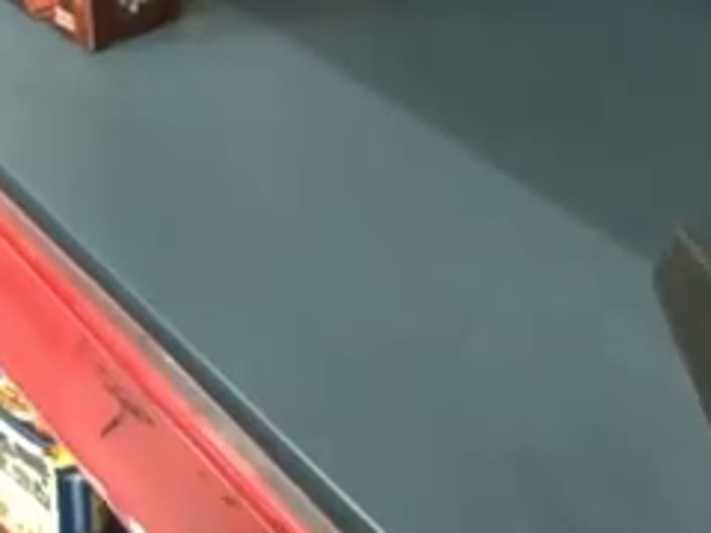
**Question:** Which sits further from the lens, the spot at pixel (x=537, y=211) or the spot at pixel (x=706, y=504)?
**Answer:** The spot at pixel (x=537, y=211).

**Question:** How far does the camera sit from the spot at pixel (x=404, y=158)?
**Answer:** 30.4 centimeters.

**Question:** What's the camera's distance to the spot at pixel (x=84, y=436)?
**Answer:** 25.9 centimeters.

